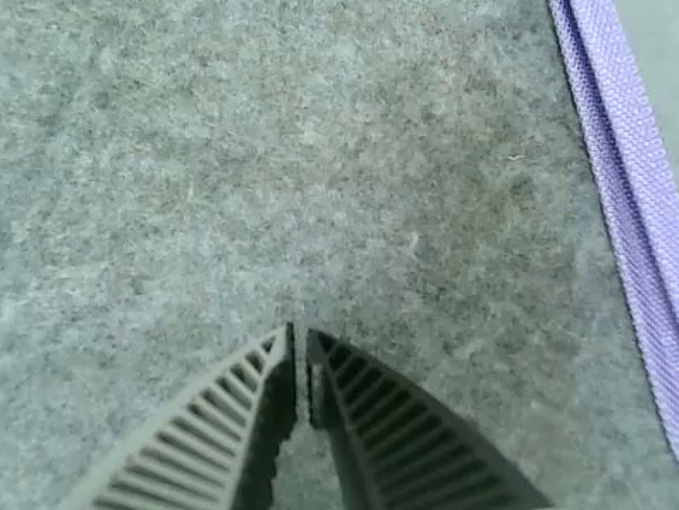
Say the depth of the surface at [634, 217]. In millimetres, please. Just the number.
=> 174
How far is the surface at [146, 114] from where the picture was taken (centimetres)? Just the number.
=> 16
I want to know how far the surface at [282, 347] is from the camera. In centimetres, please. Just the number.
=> 12
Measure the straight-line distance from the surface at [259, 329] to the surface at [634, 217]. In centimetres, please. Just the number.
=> 11
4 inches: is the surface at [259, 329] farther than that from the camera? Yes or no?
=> Yes
